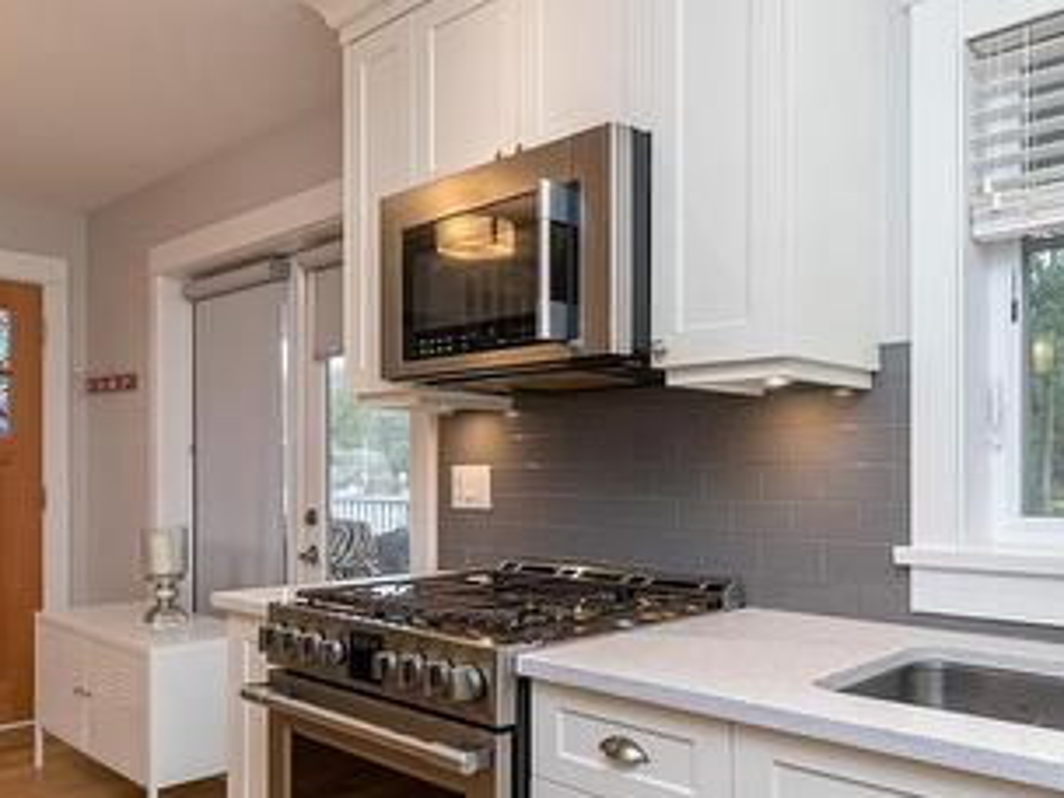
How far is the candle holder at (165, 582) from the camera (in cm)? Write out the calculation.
Opposite edges: (165, 525), (165, 627)
Actual size ≈ 37.0 cm
Apparent size = 627 − 525 = 102 px
Focal length ≈ 980 px
Distance from the camera = focal length × actual size / apparent size = 980 × 37.0 / 102 = 355.5 cm
